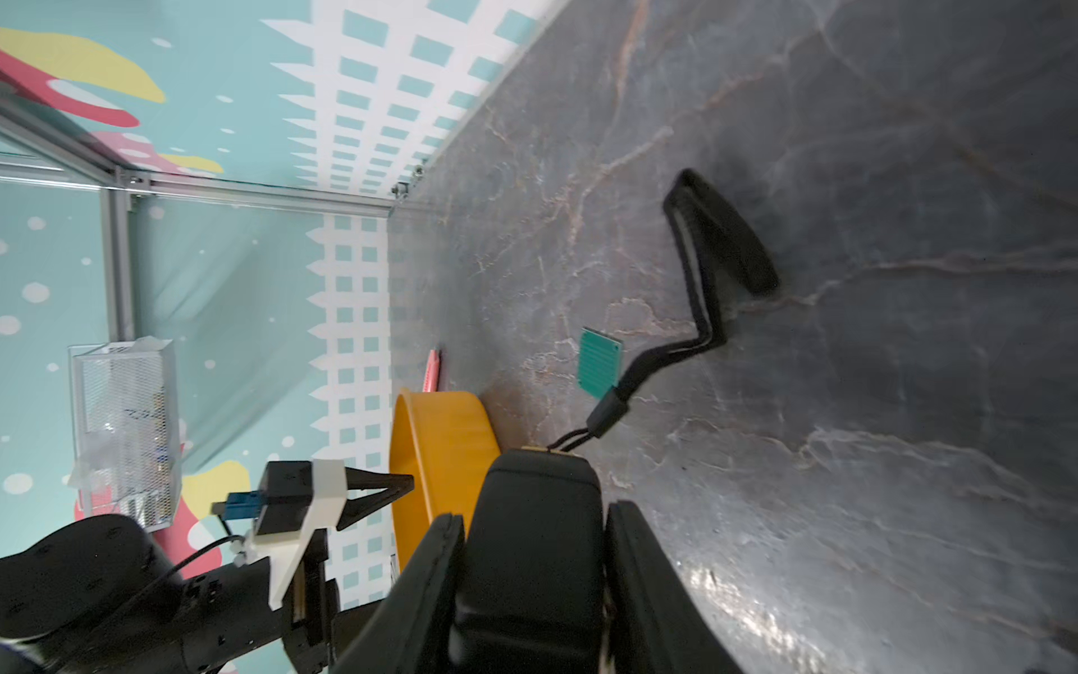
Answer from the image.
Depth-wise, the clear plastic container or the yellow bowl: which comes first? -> The yellow bowl
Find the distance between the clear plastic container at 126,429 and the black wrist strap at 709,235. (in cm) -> Approx. 76.4 cm
